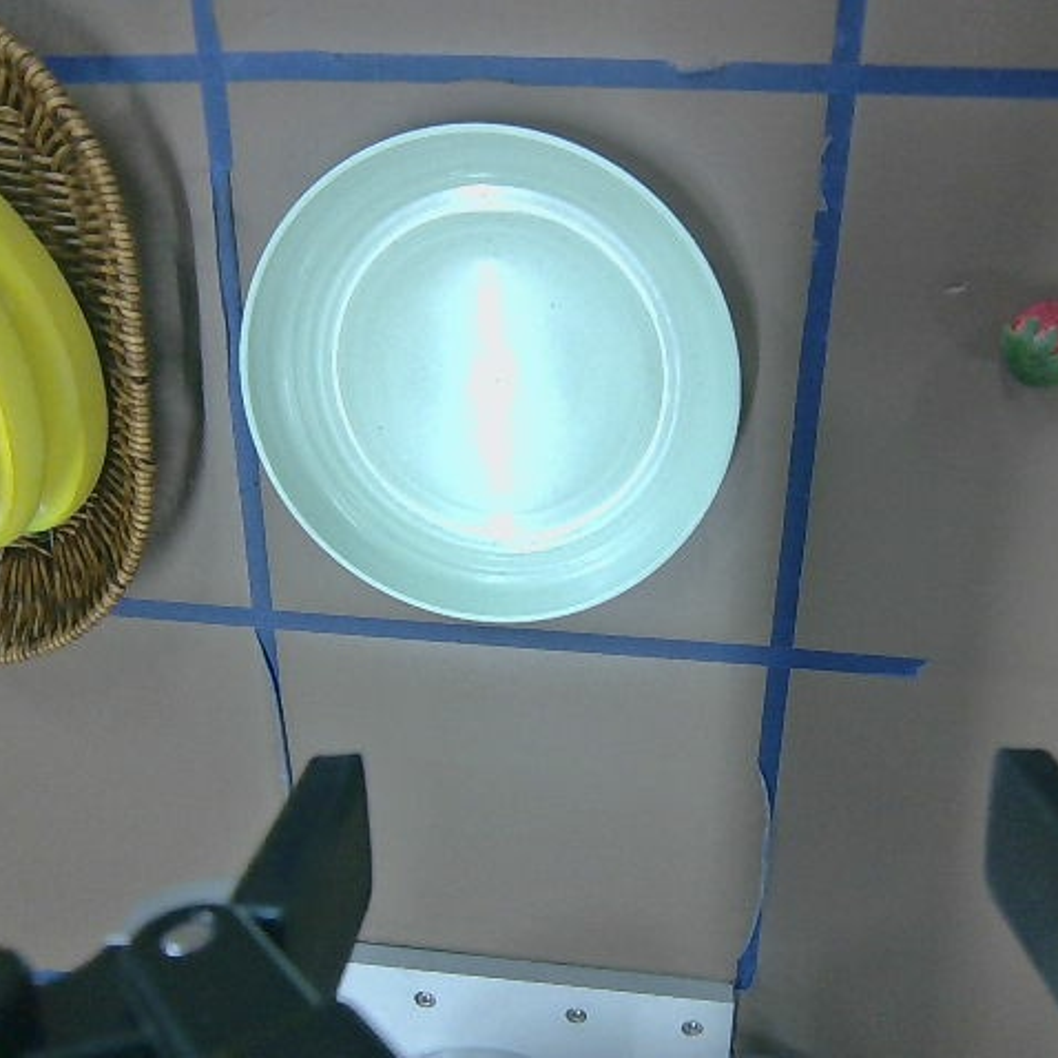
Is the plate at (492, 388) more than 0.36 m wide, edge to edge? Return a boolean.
False

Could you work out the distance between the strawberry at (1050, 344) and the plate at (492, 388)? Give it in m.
0.212 m.

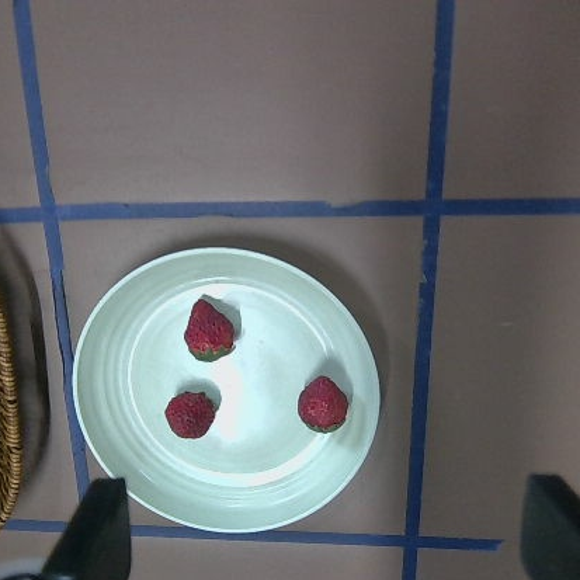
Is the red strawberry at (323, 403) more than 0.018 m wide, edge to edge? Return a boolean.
True

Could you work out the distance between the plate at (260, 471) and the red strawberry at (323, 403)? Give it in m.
0.079 m.

